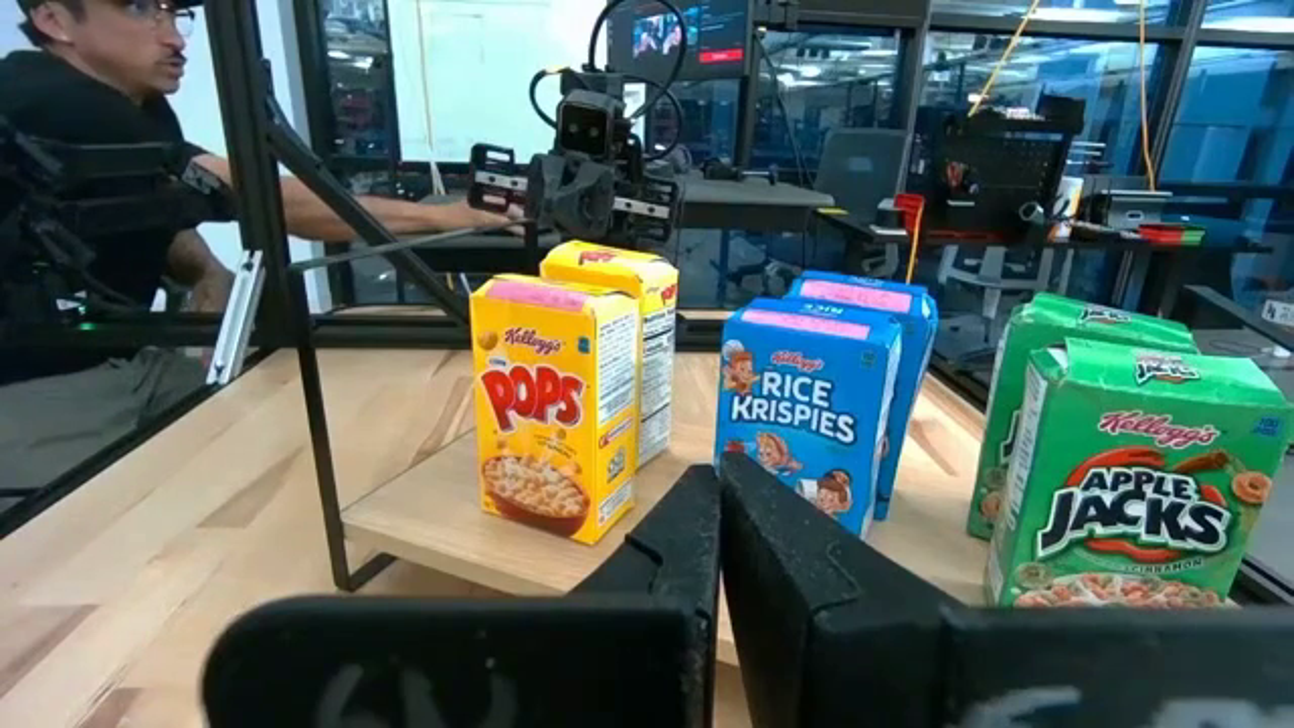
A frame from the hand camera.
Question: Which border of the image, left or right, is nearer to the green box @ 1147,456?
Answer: right

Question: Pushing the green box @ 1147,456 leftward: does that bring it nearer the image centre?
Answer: yes

